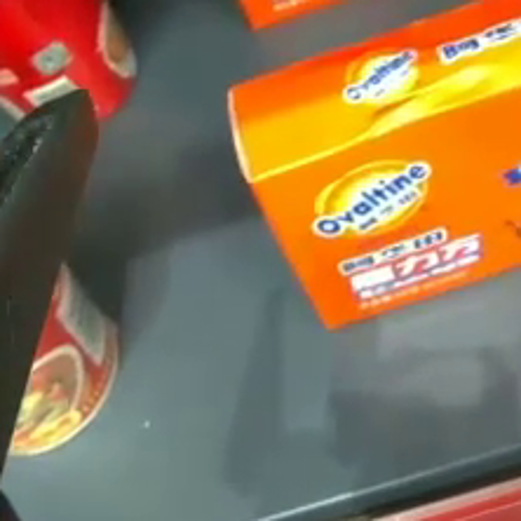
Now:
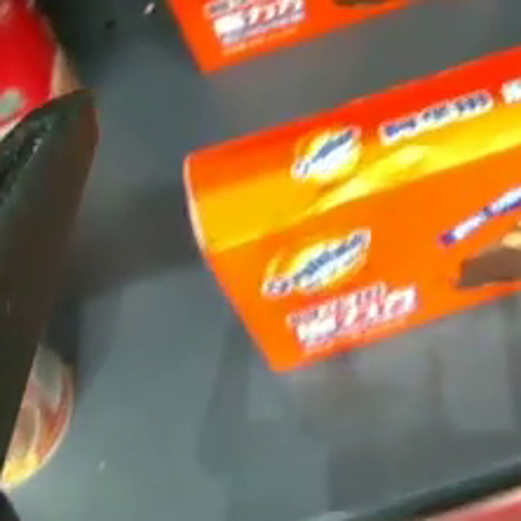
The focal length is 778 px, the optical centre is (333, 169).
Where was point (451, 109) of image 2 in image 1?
[517, 27]
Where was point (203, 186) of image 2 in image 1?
[248, 115]
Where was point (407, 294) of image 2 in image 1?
[469, 242]
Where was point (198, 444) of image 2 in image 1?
[247, 404]
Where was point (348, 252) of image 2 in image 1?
[405, 188]
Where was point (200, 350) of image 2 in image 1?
[250, 308]
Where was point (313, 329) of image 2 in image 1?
[368, 279]
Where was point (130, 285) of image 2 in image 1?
[177, 242]
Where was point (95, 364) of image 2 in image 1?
[141, 323]
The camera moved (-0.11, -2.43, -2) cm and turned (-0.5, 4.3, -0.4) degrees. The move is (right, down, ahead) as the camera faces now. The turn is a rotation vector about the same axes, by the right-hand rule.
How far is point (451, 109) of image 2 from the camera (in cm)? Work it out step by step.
Same point in image 1: (517, 27)
Lens distortion: small
Without the rotation = (517, 27) rotated by (0.5, -4.3, 0.4) degrees = (458, 23)
Parallax in y = 23 - 109 = -86 px
Pixels from centre = 23 - 169 = -146 px
Depth = (focal length · move down - pixels from centre · move ahead) / parallax = (778 · (-2.43) - (-146) · (-2)) / (-86) = (-1890.54 - 292) / (-86) = -2182.54 / (-86) = 25.4 cm
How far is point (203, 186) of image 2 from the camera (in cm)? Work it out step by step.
Same point in image 1: (248, 115)
Lens distortion: small
Without the rotation = (248, 115) rotated by (0.5, -4.3, 0.4) degrees = (189, 107)
Parallax in y = 107 - 186 = -79 px
Pixels from centre = 107 - 169 = -62 px
Depth = (focal length · move down - pixels from centre · move ahead) / parallax = (778 · (-2.43) - (-62) · (-2)) / (-79) = (-1890.54 - 124) / (-79) = -2014.54 / (-79) = 25.5 cm
